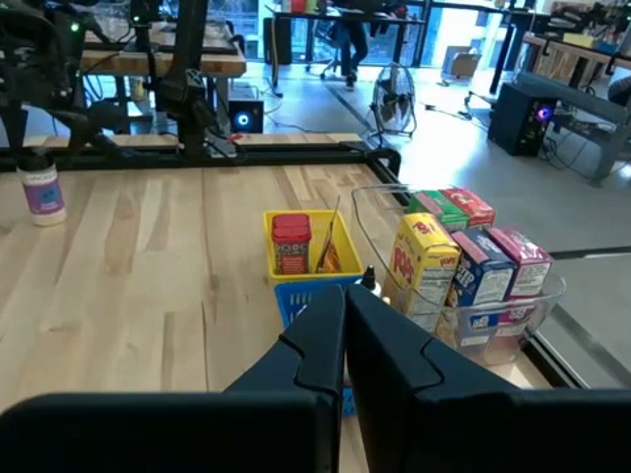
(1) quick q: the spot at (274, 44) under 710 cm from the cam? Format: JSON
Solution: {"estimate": true}
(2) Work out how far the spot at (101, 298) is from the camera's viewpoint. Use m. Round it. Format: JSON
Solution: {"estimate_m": 0.51}
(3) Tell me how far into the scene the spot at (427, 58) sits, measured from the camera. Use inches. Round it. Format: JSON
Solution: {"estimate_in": 199}
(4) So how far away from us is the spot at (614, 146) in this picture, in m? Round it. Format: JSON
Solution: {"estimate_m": 2.84}
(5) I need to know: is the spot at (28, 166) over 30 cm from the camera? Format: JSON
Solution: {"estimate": true}
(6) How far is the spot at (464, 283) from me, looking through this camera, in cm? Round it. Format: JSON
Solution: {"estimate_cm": 45}
